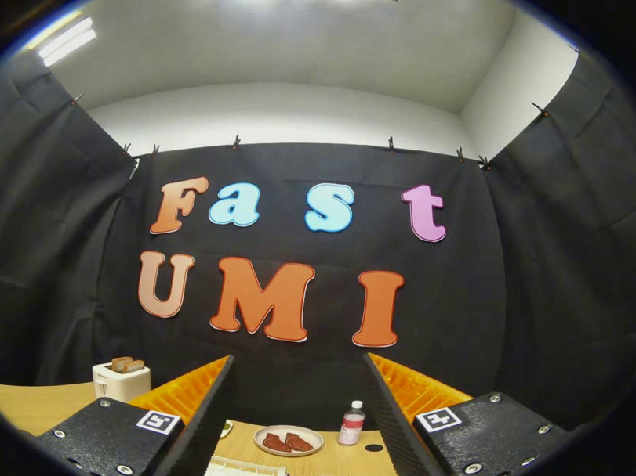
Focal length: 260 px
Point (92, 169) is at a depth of 86.2 cm.
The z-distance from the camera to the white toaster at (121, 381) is 43.1 cm.
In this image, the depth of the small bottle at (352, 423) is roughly 48.4 cm.
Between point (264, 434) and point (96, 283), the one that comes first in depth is point (264, 434).
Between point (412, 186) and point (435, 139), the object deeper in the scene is point (435, 139).
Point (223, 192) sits 103.0 cm from the camera.
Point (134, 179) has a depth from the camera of 114.1 cm.
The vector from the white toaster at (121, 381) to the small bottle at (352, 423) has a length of 64.0 cm.
